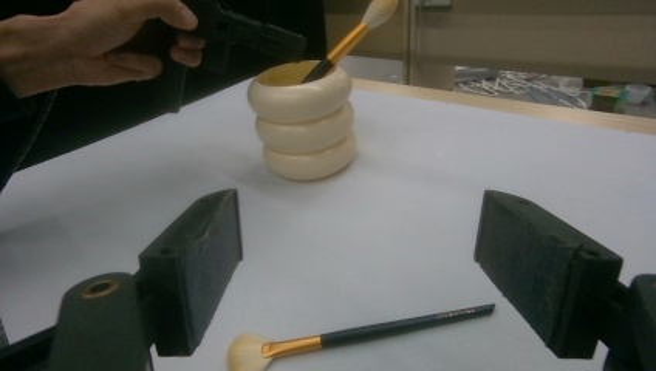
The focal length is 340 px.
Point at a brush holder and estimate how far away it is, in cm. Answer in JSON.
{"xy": [304, 112], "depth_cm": 29.8}
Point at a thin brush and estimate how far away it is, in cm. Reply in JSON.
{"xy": [254, 351], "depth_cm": 19.6}
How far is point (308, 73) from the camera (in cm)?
36.6
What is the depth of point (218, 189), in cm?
35.6
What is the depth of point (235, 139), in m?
0.447
